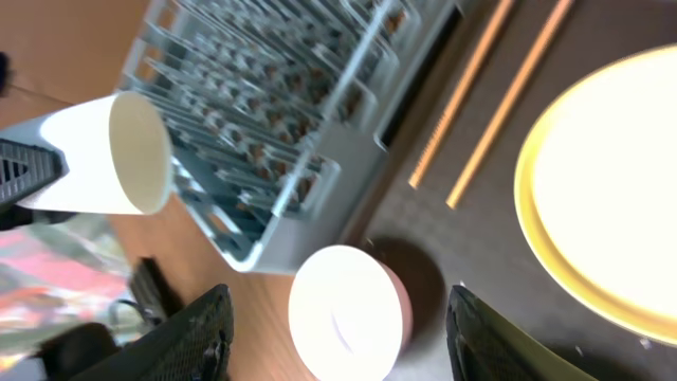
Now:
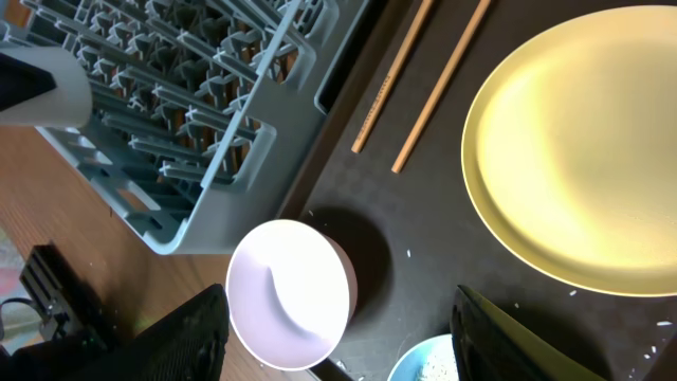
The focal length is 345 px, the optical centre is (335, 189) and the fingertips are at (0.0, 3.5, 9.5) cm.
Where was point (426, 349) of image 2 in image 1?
out of view
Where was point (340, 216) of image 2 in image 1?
[397, 246]
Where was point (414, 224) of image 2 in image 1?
[469, 259]
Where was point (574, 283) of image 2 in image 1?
[644, 331]
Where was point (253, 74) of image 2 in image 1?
[320, 114]
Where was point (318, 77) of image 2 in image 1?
[379, 117]
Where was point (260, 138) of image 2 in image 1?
[325, 171]
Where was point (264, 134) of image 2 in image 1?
[328, 169]
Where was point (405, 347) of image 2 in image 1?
out of view
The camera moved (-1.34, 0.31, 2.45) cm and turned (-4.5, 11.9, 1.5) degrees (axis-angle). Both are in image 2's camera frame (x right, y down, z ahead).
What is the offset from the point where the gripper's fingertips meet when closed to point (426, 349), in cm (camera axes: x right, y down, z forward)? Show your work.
Match in image 1: out of view, so can't triangulate
Depth ≈ 24.8 cm
Right of the camera = (x − centre x) × depth / focal length = (426 − 335) × 24.8 / 345 = 6.5 cm
Down from the camera = (y − centre y) × depth / focal length = (349 − 189) × 24.8 / 345 = 11.5 cm
From the fingertips = (right, down, depth) − fingertips = (6.5, 11.5, 24.8) − (0.0, 3.5, 9.5) = (6.5, 8.0, 15.3) cm
Would the fingertips close on that exact spot? no
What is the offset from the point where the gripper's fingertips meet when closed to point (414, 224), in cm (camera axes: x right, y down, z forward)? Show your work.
Match in image 1: (469, 259)
Lens distortion: small, but the parallax is too slight for a reliable depth
Depth ≈ 28.3 cm
Right of the camera = (x − centre x) × depth / focal length = (414 − 335) × 28.3 / 345 = 6.5 cm
Down from the camera = (y − centre y) × depth / focal length = (224 − 189) × 28.3 / 345 = 2.9 cm
From the fingertips = (right, down, depth) − fingertips = (6.5, 2.9, 28.3) − (0.0, 3.5, 9.5) = (6.5, -0.6, 18.8) cm
Would the fingertips close on that exact spot? no
